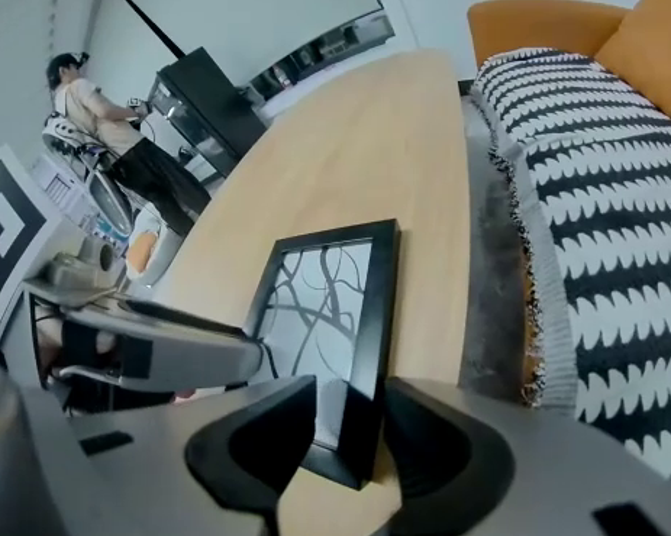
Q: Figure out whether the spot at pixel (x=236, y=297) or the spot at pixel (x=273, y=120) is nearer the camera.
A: The spot at pixel (x=236, y=297).
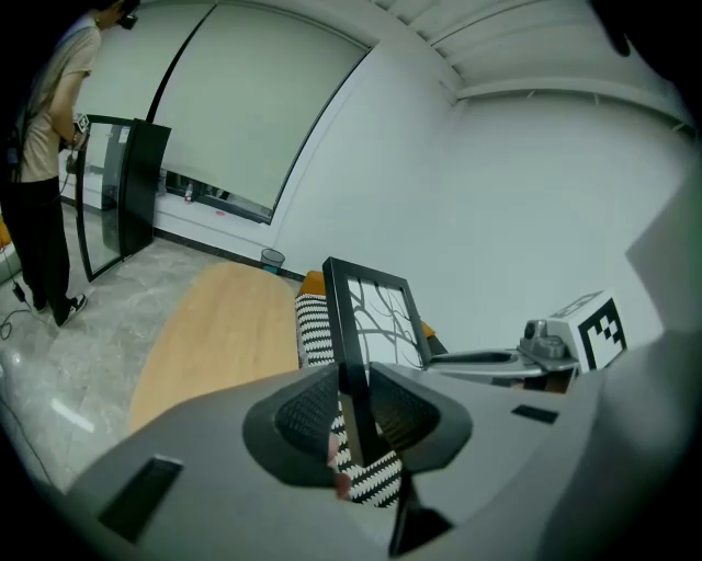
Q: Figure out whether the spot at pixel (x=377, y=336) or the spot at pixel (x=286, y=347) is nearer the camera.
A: The spot at pixel (x=377, y=336).
